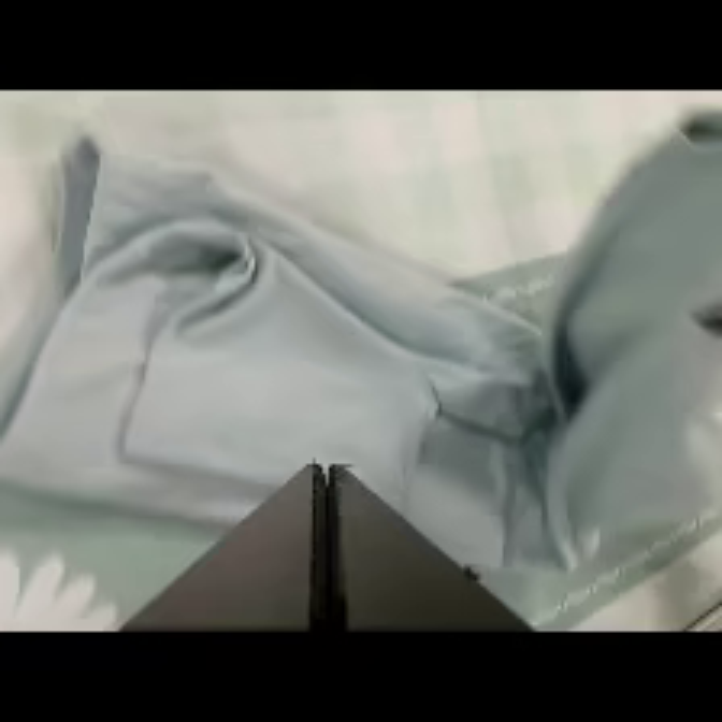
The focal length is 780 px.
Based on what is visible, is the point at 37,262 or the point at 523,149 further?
the point at 523,149

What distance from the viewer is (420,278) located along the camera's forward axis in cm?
50.0

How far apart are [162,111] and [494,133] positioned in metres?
0.25

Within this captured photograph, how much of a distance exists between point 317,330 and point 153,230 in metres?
0.11

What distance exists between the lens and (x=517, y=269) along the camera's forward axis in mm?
547

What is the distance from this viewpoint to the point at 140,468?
39.1cm

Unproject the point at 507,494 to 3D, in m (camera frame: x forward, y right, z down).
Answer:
(0.522, 0.115, 0.082)

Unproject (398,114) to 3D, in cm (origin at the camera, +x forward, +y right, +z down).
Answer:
(49.8, 4.0, -16.7)

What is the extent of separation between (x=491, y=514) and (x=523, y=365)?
0.10 metres

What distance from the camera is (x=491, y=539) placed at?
512 millimetres

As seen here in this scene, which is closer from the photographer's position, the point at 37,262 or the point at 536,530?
the point at 37,262

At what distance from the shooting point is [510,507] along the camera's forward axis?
0.52 meters

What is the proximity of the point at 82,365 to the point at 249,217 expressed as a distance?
126 millimetres

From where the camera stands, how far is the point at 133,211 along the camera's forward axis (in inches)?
15.68

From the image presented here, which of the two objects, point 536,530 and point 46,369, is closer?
point 46,369

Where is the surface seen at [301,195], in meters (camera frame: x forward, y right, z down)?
(0.455, -0.021, -0.105)

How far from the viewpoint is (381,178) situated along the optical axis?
488 millimetres

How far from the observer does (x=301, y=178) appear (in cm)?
45.6

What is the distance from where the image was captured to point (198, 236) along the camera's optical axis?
418 millimetres

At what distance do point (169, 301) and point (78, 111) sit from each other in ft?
0.34

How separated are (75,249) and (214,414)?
11.0 cm
